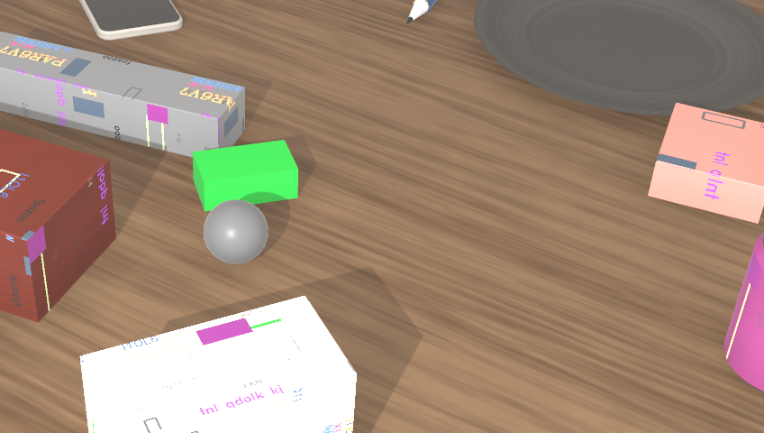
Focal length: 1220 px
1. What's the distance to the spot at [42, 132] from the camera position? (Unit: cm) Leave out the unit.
86.5
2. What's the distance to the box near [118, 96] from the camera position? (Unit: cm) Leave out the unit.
84.0
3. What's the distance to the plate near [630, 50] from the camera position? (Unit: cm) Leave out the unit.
100.6
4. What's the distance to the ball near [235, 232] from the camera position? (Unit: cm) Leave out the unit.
73.6
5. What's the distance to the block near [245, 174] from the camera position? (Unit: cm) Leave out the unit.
79.8
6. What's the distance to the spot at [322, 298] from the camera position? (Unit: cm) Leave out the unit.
74.2
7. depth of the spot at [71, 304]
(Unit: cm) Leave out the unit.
72.3
